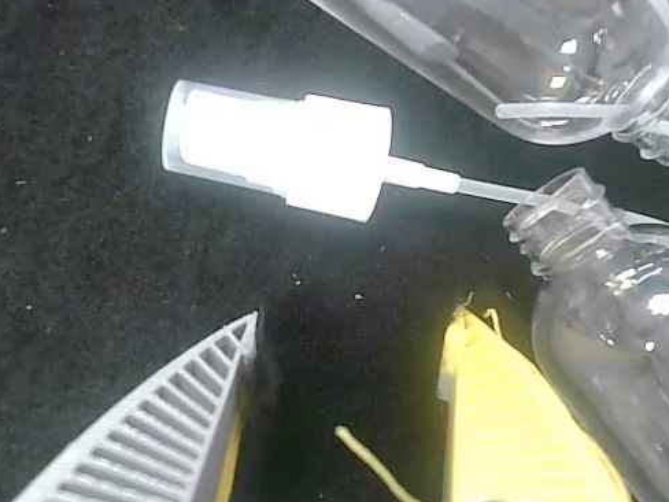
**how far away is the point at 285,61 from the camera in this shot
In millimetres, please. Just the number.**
150

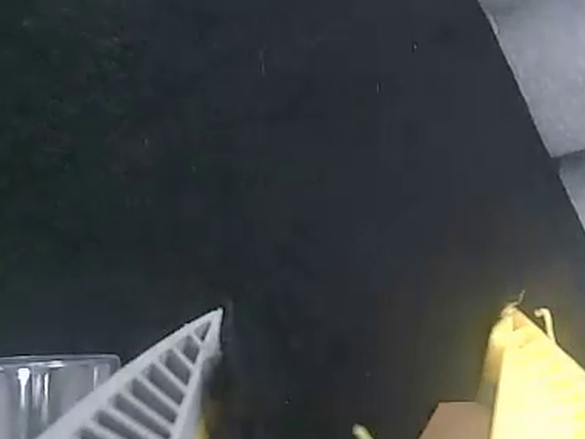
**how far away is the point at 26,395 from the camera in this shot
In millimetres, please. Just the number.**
161

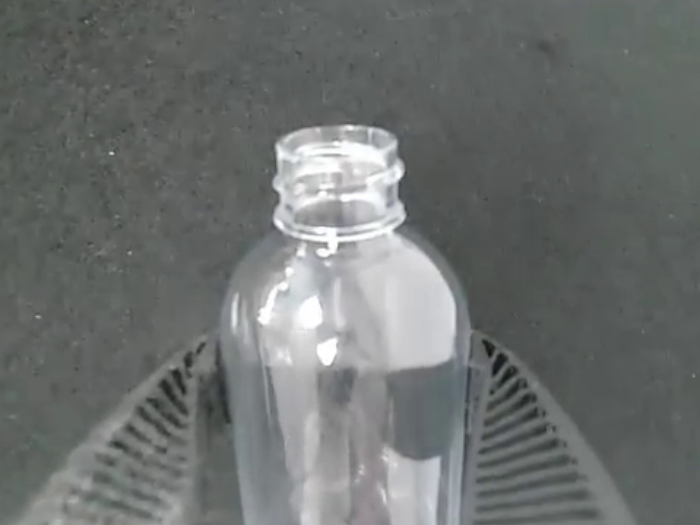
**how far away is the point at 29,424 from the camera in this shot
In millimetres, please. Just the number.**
164

